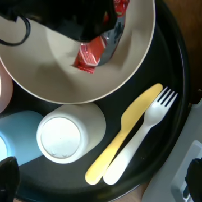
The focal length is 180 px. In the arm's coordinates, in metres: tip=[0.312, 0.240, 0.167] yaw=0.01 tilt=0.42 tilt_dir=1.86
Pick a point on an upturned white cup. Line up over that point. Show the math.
Upturned white cup: at (60, 137)
Spot straight below the gripper: (118, 121)
Error right in the image ≈ -0.056 m
Error up in the image ≈ -0.006 m
Image right, in the arm's axes = (cos(yaw), sin(yaw)) = (cos(0.01), sin(0.01)) = (1.000, 0.010)
Image up, in the arm's axes = (-sin(yaw), cos(yaw)) = (-0.010, 1.000)
Move = error right · image right + error up · image up = -0.056 · (1.000, 0.010) + (-0.006) · (-0.010, 1.000) = (-0.056, -0.007) m
Goal = tip + move = (0.312, 0.240) + (-0.056, -0.007) = (0.256, 0.233) m
Length of the move = √((-0.056)² + (-0.007)²) = 0.056 m
Lined up before moving (within 0.02 m)? 0.056 ≥ 0.02, so no
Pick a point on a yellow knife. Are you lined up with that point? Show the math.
Yellow knife: at (121, 134)
Spot straight below the gripper: (118, 121)
Error right in the image ≈ 0.005 m
Error up in the image ≈ -0.018 m
Image right, in the arm's axes = (cos(yaw), sin(yaw)) = (cos(0.01), sin(0.01)) = (1.000, 0.010)
Image up, in the arm's axes = (-sin(yaw), cos(yaw)) = (-0.010, 1.000)
Move = error right · image right + error up · image up = 0.005 · (1.000, 0.010) + (-0.018) · (-0.010, 1.000) = (0.005, -0.018) m
Goal = tip + move = (0.312, 0.240) + (0.005, -0.018) = (0.317, 0.222) m
Length of the move = √(0.005² + (-0.018)²) = 0.019 m
Lined up (within 0.02 m)? 0.019 < 0.02, so yes
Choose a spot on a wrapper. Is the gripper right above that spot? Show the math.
Wrapper: at (93, 53)
Spot straight below the gripper: (118, 121)
Error right in the image ≈ -0.025 m
Error up in the image ≈ 0.085 m
Image right, in the arm's axes = (cos(yaw), sin(yaw)) = (cos(0.01), sin(0.01)) = (1.000, 0.010)
Image up, in the arm's axes = (-sin(yaw), cos(yaw)) = (-0.010, 1.000)
Move = error right · image right + error up · image up = -0.025 · (1.000, 0.010) + 0.085 · (-0.010, 1.000) = (-0.026, 0.085) m
Goal = tip + move = (0.312, 0.240) + (-0.026, 0.085) = (0.286, 0.325) m
Length of the move = √((-0.026)² + 0.085²) = 0.089 m
Lined up (within 0.02 m)? 0.089 ≥ 0.02, so no
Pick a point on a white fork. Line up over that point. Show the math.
White fork: at (143, 132)
Spot straight below the gripper: (118, 121)
Error right in the image ≈ 0.037 m
Error up in the image ≈ -0.012 m
Image right, in the arm's axes = (cos(yaw), sin(yaw)) = (cos(0.01), sin(0.01)) = (1.000, 0.010)
Image up, in the arm's axes = (-sin(yaw), cos(yaw)) = (-0.010, 1.000)
Move = error right · image right + error up · image up = 0.037 · (1.000, 0.010) + (-0.012) · (-0.010, 1.000) = (0.037, -0.012) m
Goal = tip + move = (0.312, 0.240) + (0.037, -0.012) = (0.349, 0.228) m
Length of the move = √(0.037² + (-0.012)²) = 0.039 m
Lined up before moving (within 0.02 m)? 0.039 ≥ 0.02, so no
